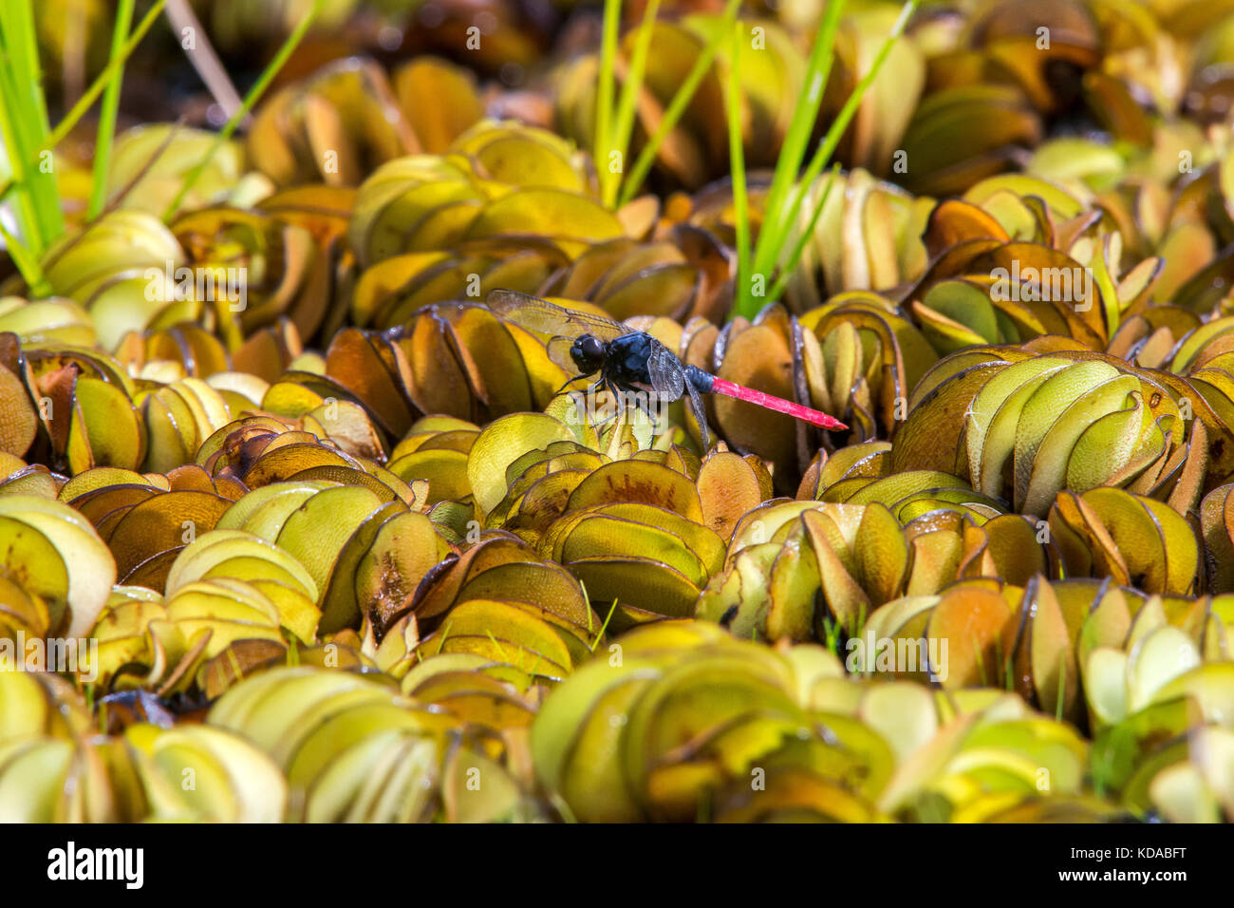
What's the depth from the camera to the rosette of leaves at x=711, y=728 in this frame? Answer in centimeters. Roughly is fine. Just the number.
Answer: 17
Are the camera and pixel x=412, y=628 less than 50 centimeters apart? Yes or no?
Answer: yes
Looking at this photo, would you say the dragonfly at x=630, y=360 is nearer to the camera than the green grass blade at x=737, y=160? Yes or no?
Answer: yes
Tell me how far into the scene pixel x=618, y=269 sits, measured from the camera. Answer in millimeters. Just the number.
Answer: 270
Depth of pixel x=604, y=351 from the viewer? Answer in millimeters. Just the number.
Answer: 233
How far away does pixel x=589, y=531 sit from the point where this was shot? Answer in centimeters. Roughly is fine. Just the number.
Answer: 21
